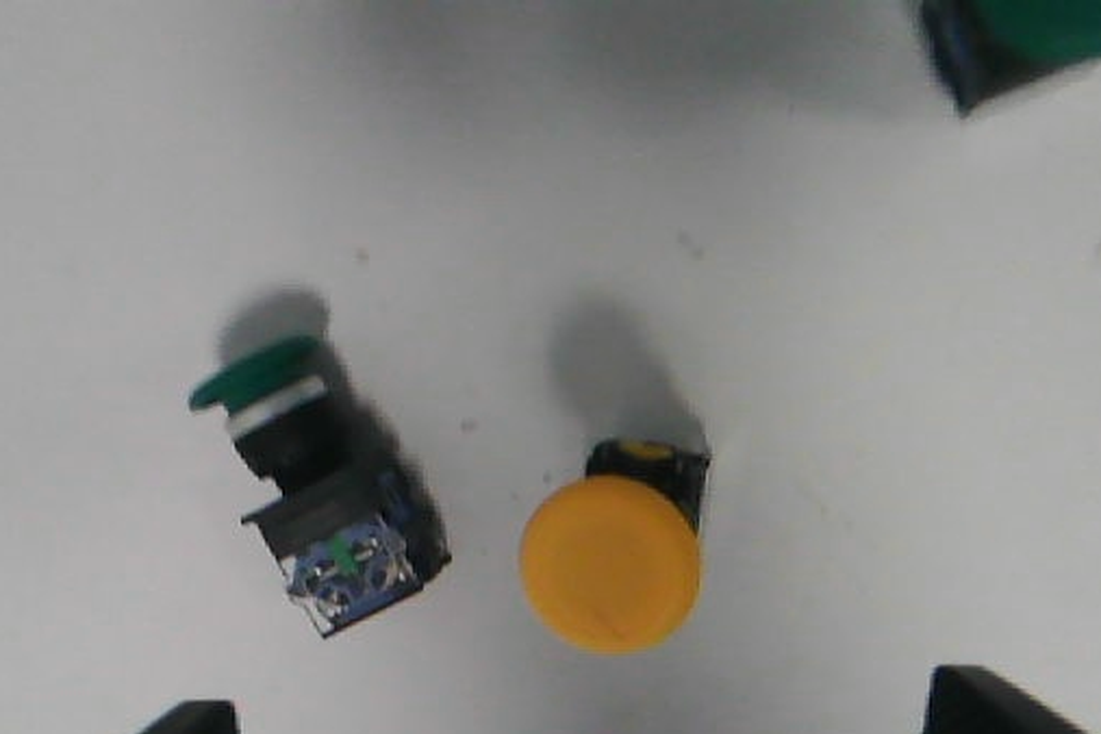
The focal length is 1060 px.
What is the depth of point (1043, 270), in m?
0.268
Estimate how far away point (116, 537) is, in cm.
33.1
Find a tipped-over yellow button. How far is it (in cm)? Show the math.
Position in the image: (609, 552)
Edge pixels: (522, 564), (700, 564)
Size in the image = 700 - 522 = 178 px
Physical size ≈ 3.8 cm
Distance = focal length × physical size / size in the image = 1060 × 3.8 / 178 = 22.6 cm
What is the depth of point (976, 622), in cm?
28.3
